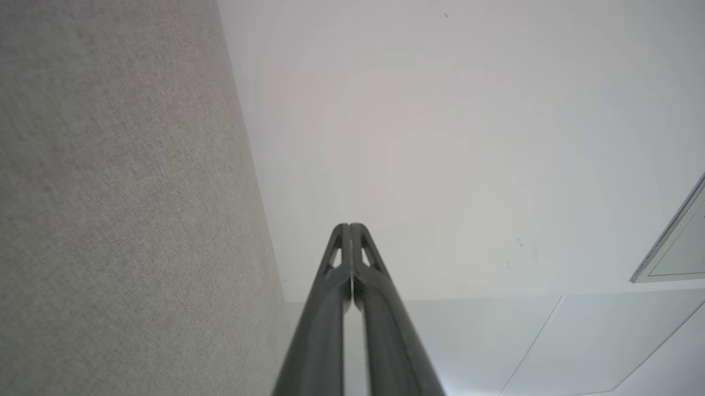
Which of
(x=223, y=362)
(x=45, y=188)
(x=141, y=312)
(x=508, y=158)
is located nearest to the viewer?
(x=45, y=188)

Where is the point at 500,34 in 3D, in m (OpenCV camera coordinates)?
(0.250, -0.250, 0.448)

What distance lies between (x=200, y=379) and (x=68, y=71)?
0.873 feet

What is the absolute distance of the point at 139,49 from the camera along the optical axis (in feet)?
0.626

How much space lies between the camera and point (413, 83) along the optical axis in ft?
1.694

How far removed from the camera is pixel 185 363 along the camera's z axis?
227mm

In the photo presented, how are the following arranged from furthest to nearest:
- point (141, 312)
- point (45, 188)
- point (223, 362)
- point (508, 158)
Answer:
point (508, 158) > point (223, 362) > point (141, 312) > point (45, 188)

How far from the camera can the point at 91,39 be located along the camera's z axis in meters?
0.155

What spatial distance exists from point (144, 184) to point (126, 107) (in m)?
0.053

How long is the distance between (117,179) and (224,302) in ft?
0.591

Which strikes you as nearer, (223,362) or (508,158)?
(223,362)

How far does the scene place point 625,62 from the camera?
1.456 ft

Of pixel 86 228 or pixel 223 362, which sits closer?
pixel 86 228

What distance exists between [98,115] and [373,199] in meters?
0.547

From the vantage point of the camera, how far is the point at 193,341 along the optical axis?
0.238m

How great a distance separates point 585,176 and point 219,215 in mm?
704

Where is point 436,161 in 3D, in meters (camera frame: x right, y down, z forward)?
(0.187, -0.053, 0.592)

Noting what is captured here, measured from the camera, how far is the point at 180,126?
0.233 metres

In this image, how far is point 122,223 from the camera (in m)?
0.171

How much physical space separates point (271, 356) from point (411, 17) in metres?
0.623

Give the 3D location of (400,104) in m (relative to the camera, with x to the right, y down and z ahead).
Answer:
(0.098, -0.161, 0.539)

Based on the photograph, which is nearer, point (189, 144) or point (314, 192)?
point (189, 144)

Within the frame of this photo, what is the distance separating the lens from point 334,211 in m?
0.689
